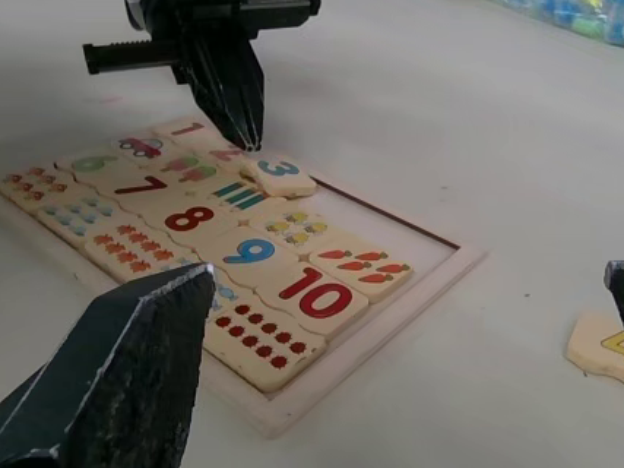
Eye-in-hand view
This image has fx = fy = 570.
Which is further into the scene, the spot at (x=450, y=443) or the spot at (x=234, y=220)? The spot at (x=234, y=220) is the farther one.
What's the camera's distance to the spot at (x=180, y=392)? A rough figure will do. 9 cm from the camera.
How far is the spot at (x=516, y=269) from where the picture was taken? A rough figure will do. It's about 24 cm away.
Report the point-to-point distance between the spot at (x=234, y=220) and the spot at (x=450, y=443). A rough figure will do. Estimated: 14 cm.
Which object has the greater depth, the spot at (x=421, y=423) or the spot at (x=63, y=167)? The spot at (x=63, y=167) is more distant.
